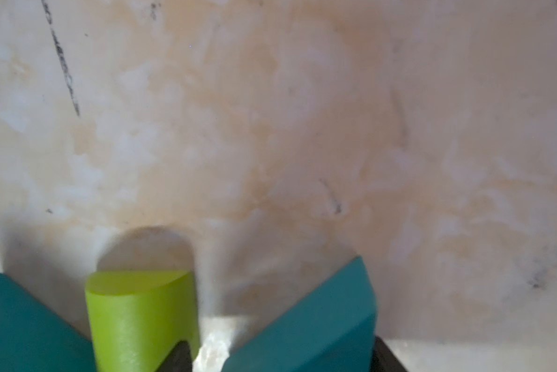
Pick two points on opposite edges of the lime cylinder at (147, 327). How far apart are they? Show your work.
Actual span ≈ 3.2 cm
Edge pixels: (91, 332), (197, 324)
Apparent span = √((197 - 91)² + (332 - 324)²) = 106 px
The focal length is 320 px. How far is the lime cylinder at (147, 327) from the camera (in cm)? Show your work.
Distance = focal length × actual span / apparent span = 320 × 3.2 / 106 = 9.7 cm
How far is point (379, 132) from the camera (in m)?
0.09
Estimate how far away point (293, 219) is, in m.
0.10
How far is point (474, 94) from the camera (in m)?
0.09
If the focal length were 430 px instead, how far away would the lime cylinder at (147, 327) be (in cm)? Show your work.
Distance = focal length × actual span / apparent span = 430 × 3.2 / 106 = 13.0 cm
